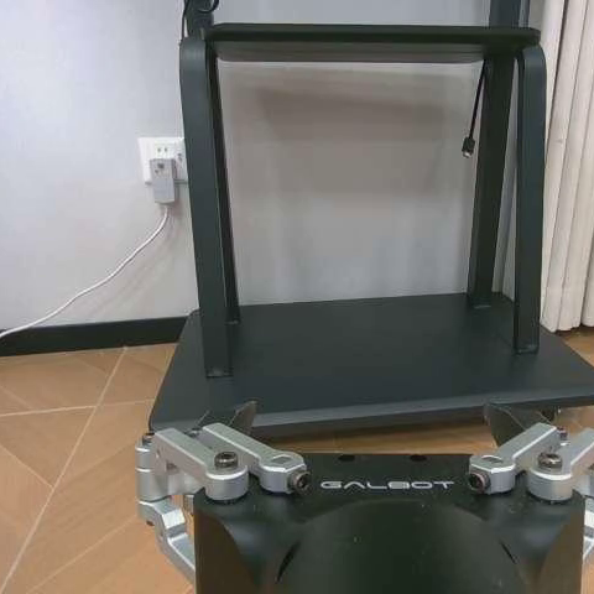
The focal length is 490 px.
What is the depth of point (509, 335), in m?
0.901
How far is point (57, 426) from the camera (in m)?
0.800
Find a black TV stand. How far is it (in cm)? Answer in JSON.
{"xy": [323, 365], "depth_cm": 80.8}
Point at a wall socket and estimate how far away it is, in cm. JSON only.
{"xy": [152, 147], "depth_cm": 92.8}
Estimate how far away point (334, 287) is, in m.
1.110
